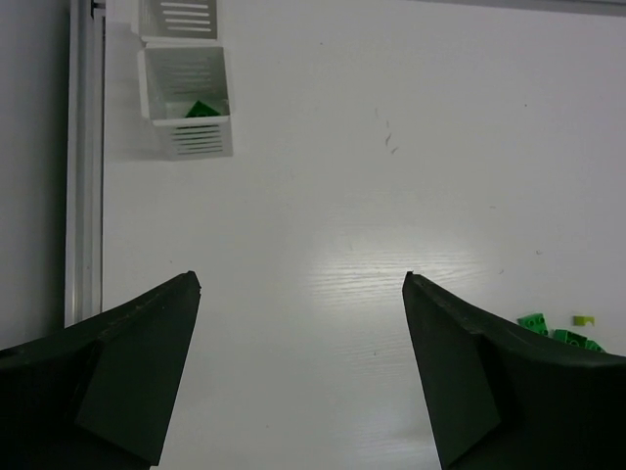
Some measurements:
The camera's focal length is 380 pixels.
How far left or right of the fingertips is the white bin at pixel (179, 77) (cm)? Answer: 14.1 cm to the left, roughly.
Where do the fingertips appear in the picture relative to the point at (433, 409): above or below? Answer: The fingertips appear above the point at (433, 409) in the picture.
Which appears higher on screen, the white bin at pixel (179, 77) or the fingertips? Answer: In the camera image, the white bin at pixel (179, 77) appears higher than the fingertips.
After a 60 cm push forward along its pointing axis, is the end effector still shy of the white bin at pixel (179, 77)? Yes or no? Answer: No.
